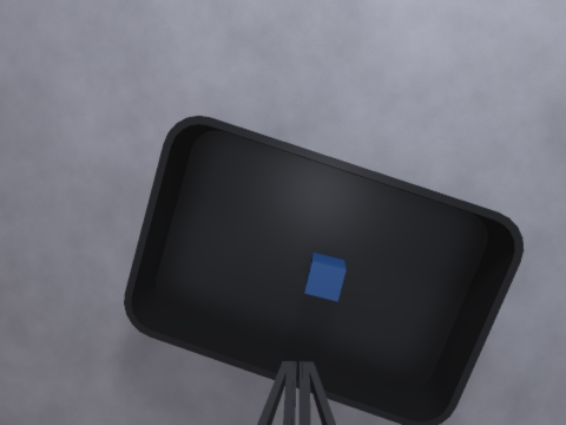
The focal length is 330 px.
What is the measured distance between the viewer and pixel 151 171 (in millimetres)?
265

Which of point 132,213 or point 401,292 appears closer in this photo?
point 401,292

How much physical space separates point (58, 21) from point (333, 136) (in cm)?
22.5

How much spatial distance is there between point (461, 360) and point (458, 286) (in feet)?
0.172

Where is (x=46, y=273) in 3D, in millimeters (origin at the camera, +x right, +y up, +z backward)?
(-198, -51, -288)

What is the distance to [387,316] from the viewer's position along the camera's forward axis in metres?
0.255

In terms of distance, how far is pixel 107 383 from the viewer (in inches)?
11.62

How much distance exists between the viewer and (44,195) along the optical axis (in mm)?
279

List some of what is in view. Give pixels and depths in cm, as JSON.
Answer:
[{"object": "tray", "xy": [260, 249], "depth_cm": 26.0}, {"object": "cube", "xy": [326, 276], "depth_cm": 23.1}]

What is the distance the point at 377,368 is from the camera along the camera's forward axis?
0.261 m

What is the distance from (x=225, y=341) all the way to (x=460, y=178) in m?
0.215

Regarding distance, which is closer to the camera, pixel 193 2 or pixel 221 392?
pixel 193 2

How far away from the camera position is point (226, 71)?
0.248m

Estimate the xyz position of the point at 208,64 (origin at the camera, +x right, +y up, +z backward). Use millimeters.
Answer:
(-55, 110, -249)

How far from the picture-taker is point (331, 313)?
26.0 cm

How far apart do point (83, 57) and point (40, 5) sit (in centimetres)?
4.8

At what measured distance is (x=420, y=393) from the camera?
252 mm
